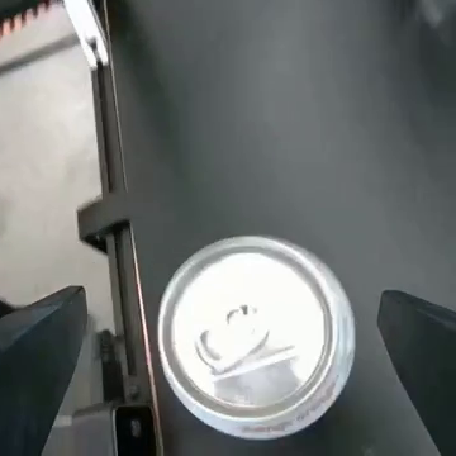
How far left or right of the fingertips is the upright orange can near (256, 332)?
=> right by 0.008 metres
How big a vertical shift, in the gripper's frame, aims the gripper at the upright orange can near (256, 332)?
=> down by 0.018 metres
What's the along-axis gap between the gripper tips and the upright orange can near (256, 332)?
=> roughly 0.012 metres
